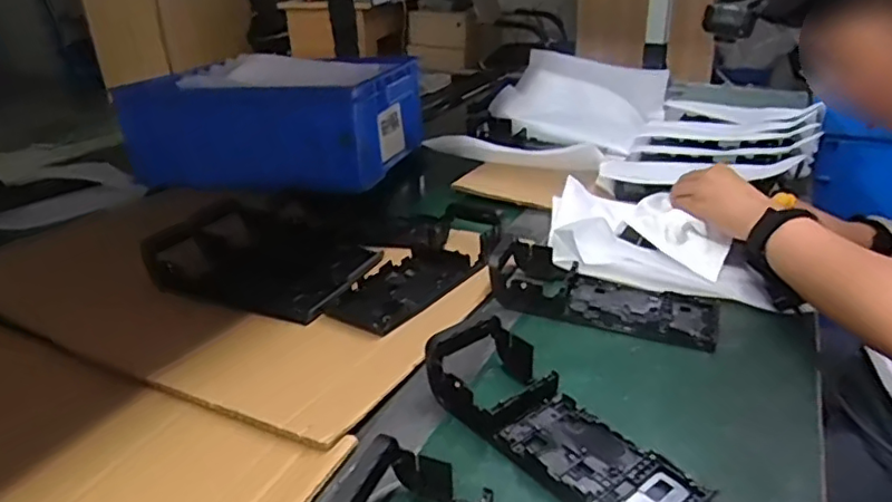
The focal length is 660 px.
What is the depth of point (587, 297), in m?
0.62
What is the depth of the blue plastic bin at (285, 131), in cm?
100.7
